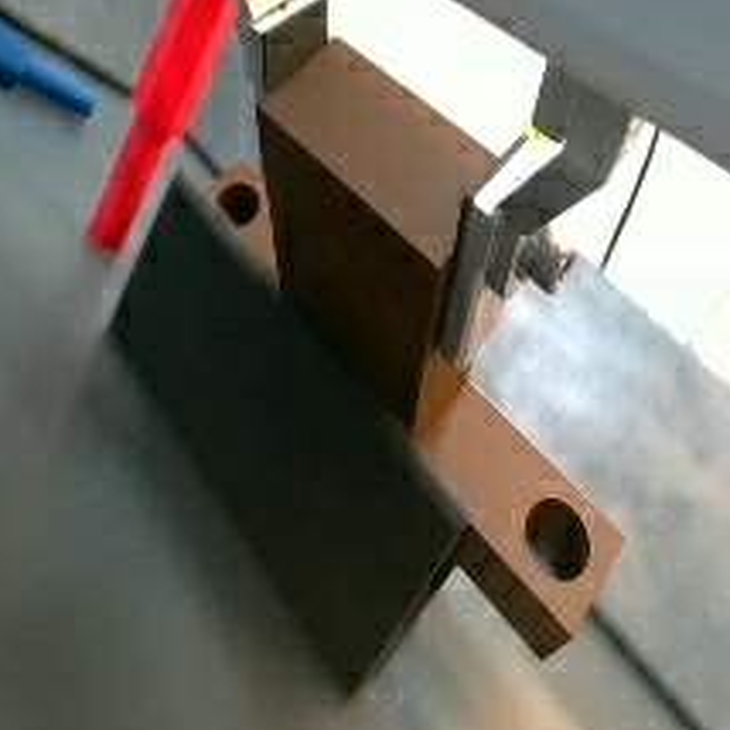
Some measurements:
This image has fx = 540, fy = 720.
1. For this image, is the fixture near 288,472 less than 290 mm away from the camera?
yes
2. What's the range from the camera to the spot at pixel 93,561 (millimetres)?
111 mm
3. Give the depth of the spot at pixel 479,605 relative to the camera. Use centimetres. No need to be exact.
23 cm
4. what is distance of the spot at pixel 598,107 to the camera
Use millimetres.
87 mm
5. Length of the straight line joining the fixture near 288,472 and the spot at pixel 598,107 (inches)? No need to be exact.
4 in
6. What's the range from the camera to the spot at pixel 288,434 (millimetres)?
147 mm
